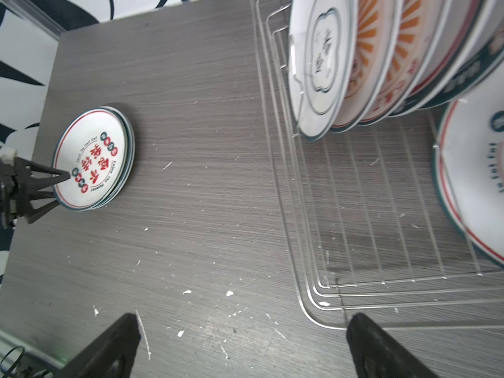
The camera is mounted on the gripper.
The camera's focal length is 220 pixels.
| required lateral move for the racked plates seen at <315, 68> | right |
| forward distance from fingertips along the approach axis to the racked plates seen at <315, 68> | 9 in |
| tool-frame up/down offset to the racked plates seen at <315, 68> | 4 in up |
